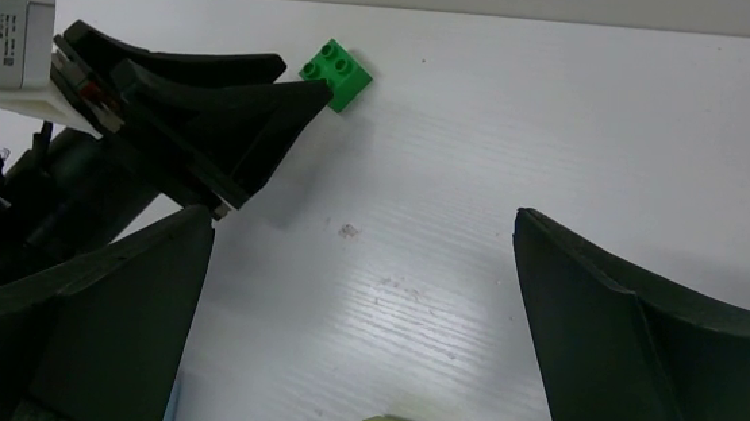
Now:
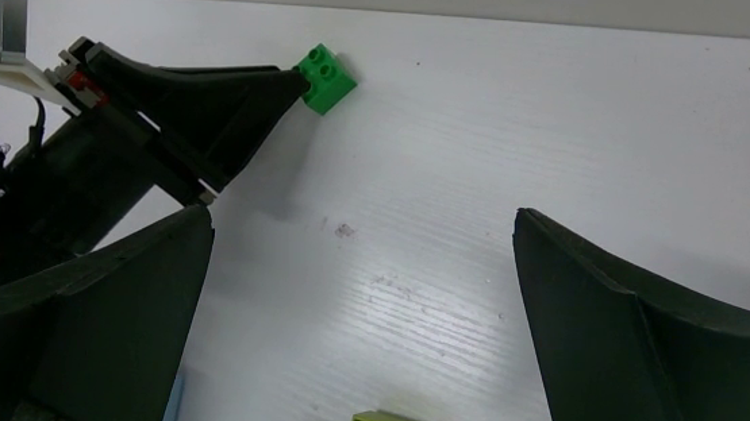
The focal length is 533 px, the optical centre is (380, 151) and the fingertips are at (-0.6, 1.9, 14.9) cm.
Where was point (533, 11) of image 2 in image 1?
[543, 9]
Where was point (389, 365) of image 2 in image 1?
[397, 369]
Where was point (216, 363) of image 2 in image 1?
[218, 370]
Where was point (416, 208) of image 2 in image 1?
[423, 208]
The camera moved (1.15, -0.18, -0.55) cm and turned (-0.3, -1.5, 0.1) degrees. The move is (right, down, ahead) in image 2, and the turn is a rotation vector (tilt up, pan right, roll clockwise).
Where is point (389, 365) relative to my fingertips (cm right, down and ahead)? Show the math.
Same point in image 1: (397, 369)
Lens distortion: small
Without the rotation = (397, 369) rotated by (0.3, 1.5, -0.1) degrees = (411, 366)
Disparity in x = 411 - 389 = 22 px
Pixels from centre = 411 - 380 = 31 px
Depth = (focal length × move right - pixels from centre × move ahead) / disparity = (533 × 1.15 - 31 × (-0.55)) / 22 = (612.95 - (-17.05)) / 22 = 630 / 22 = 28.6 cm
Right of the camera = (x - centre x) × depth / focal length = (389 - 380) × 28.6 / 533 = 0.5 cm
Down from the camera = (y - centre y) × depth / focal length = (365 - 151) × 28.6 / 533 = 11.5 cm
Offset = (right, down, depth) - fingertips = (0.5, 11.5, 28.6) - (-0.6, 1.9, 14.9) = (1.1, 9.6, 13.7) cm
Between the fingers? no
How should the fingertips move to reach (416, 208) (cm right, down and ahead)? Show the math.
Same point in image 1: (423, 208)
Lens distortion: small
Without the rotation = (423, 208) rotated by (0.3, 1.5, -0.1) degrees = (437, 205)
Disparity in x = 437 - 416 = 21 px
Pixels from centre = 437 - 380 = 57 px
Depth = (focal length × move right - pixels from centre × move ahead) / disparity = (533 × 1.15 - 57 × (-0.55)) / 21 = (612.95 - (-31.35)) / 21 = 644.3 / 21 = 30.7 cm
Right of the camera = (x - centre x) × depth / focal length = (416 - 380) × 30.7 / 533 = 2.1 cm
Down from the camera = (y - centre y) × depth / focal length = (208 - 151) × 30.7 / 533 = 3.3 cm
Offset = (right, down, depth) - fingertips = (2.1, 3.3, 30.7) - (-0.6, 1.9, 14.9) = (2.7, 1.4, 15.8) cm
Between the fingers? no
